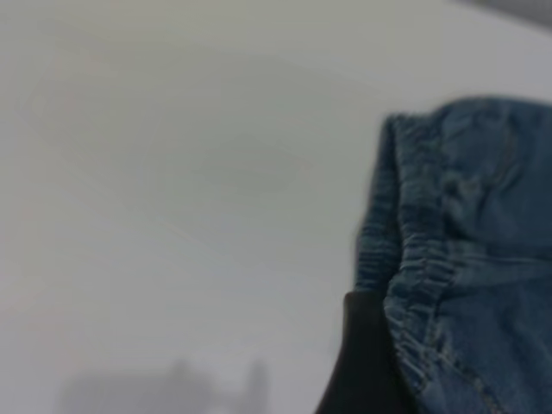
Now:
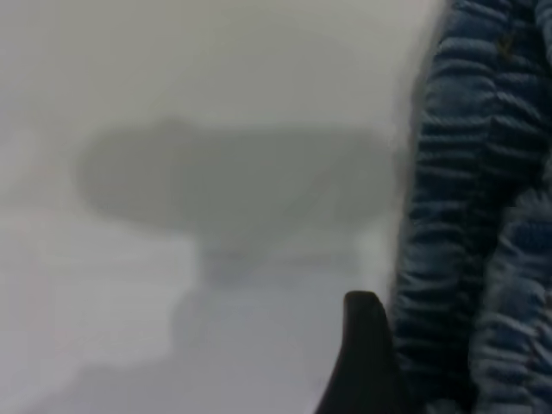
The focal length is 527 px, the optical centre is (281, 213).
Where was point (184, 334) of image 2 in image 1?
[271, 333]
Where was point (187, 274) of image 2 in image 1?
[273, 311]
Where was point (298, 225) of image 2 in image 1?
[314, 297]
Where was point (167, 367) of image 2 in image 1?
[264, 345]
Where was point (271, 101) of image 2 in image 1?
[305, 251]
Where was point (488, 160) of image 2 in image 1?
[383, 275]
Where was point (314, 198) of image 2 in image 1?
[320, 287]
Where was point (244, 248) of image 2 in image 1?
[294, 303]
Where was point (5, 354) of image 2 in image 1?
[209, 332]
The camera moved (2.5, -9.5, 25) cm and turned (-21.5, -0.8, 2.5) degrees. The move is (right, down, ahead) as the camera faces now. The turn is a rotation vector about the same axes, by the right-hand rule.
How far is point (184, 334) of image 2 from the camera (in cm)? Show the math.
Same point in image 1: (271, 333)
Lens distortion: small
With the camera's turn undone = (271, 333) rotated by (21.5, 0.8, -2.5) degrees = (279, 133)
Parallax in y = 133 − 334 = -201 px
Pixels from centre = 133 − 213 = -80 px
Depth = (focal length × move down − pixels from centre × move ahead) / parallax = (527 × (-9.5) − (-80) × 25) / (-201) = (-5006.5 − (-2000)) / (-201) = -3006.5 / (-201) = 15.0 cm
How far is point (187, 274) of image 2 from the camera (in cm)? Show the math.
Same point in image 1: (273, 311)
Lens distortion: small
With the camera's turn undone = (273, 311) rotated by (21.5, 0.8, -2.5) degrees = (280, 111)
Parallax in y = 111 − 274 = -163 px
Pixels from centre = 111 − 213 = -102 px
Depth = (focal length × move down − pixels from centre × move ahead) / parallax = (527 × (-9.5) − (-102) × 25) / (-163) = (-5006.5 − (-2550)) / (-163) = -2456.5 / (-163) = 15.1 cm
